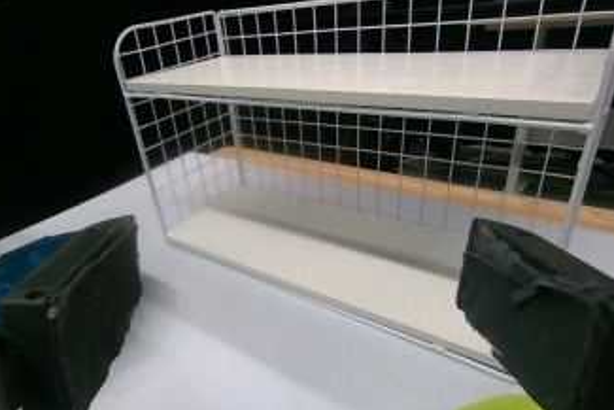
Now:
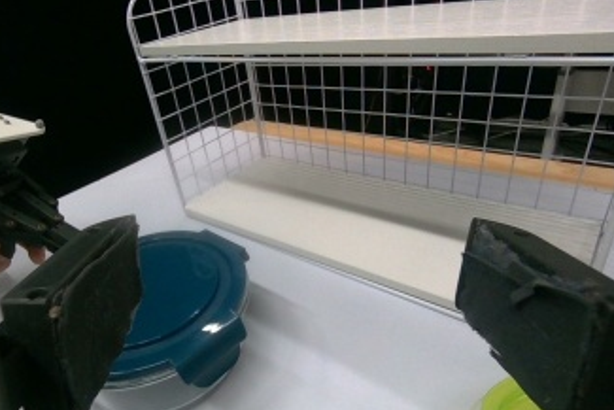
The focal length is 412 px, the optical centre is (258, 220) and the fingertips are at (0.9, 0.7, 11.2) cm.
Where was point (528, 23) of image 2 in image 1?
[481, 84]
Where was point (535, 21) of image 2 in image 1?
[488, 83]
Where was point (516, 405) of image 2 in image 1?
out of view
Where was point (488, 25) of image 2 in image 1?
[448, 83]
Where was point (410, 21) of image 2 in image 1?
[380, 73]
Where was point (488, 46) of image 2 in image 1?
[448, 104]
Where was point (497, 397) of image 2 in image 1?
out of view
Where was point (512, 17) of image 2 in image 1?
[469, 76]
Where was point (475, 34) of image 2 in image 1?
[436, 93]
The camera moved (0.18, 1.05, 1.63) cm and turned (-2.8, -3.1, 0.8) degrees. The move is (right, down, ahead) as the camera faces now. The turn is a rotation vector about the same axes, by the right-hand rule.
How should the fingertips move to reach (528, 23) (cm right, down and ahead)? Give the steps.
Same point in image 1: (481, 84)
Lens distortion: small
With the camera's turn undone = (481, 84) rotated by (2.8, 3.1, -0.8) degrees = (513, 53)
Disparity in y = 53 - 23 = 30 px
Pixels from centre = 53 - 220 = -167 px
Depth = (focal length * move down - pixels from centre * move ahead) / disparity = (412 * 1.05 - (-167) * 1.63) / 30 = (432.6 - (-272.21)) / 30 = 704.81 / 30 = 23.5 cm
Right of the camera ~ 15.6 cm
Down from the camera ~ -11.4 cm
Offset = (right, down, depth) - fingertips = (15.6, -11.4, 23.5) - (0.9, 0.7, 11.2) = (14.7, -12.1, 12.3) cm
Between the fingers? no
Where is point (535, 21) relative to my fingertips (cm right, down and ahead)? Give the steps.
Same point in image 1: (488, 83)
Lens distortion: small
With the camera's turn undone = (488, 83) rotated by (2.8, 3.1, -0.8) degrees = (521, 52)
Disparity in y = 52 - 21 = 31 px
Pixels from centre = 52 - 220 = -168 px
Depth = (focal length * move down - pixels from centre * move ahead) / disparity = (412 * 1.05 - (-168) * 1.63) / 31 = (432.6 - (-273.84)) / 31 = 706.44 / 31 = 22.8 cm
Right of the camera ~ 15.5 cm
Down from the camera ~ -11.1 cm
Offset = (right, down, depth) - fingertips = (15.5, -11.1, 22.8) - (0.9, 0.7, 11.2) = (14.6, -11.8, 11.6) cm
Between the fingers? no
